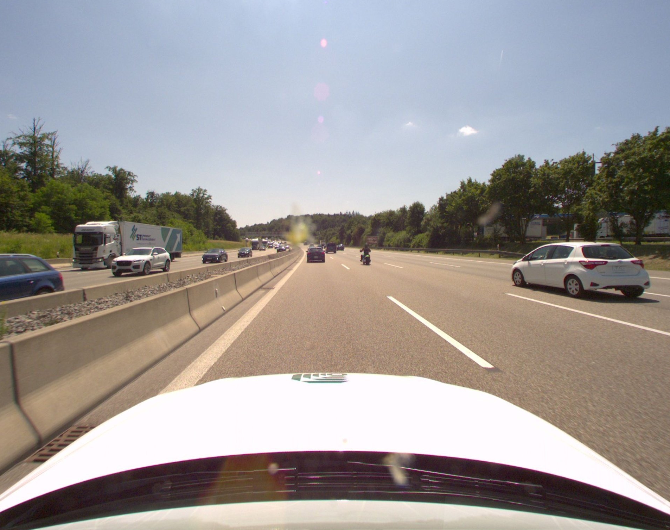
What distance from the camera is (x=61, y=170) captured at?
245 feet

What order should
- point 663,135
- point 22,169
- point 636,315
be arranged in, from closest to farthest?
point 636,315 → point 663,135 → point 22,169

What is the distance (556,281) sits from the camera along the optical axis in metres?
10.3

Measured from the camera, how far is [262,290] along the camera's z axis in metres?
11.9

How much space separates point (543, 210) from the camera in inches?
1783

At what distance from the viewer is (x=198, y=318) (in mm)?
6246

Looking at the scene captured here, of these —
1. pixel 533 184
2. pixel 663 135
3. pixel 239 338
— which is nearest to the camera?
pixel 239 338

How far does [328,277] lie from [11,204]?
173ft

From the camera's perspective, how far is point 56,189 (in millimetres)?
51280

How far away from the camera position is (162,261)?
70.5 feet

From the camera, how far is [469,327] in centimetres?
639

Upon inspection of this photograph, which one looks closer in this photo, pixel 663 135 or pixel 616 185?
pixel 663 135

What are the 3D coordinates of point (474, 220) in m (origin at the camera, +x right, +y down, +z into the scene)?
(22.44, -7.29, 56.79)

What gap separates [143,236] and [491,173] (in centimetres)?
4033

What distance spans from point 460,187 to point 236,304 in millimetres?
56439

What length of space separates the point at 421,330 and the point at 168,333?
164 inches

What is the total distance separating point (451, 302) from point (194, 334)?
630 cm

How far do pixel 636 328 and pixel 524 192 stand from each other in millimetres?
37852

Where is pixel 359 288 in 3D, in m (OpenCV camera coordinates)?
(0.81, 0.78, 12.21)

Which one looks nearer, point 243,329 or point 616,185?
point 243,329

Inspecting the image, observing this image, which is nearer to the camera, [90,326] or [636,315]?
[90,326]

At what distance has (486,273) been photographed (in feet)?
57.2

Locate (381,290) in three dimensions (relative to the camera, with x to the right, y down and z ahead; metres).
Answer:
(1.47, 0.82, 11.42)
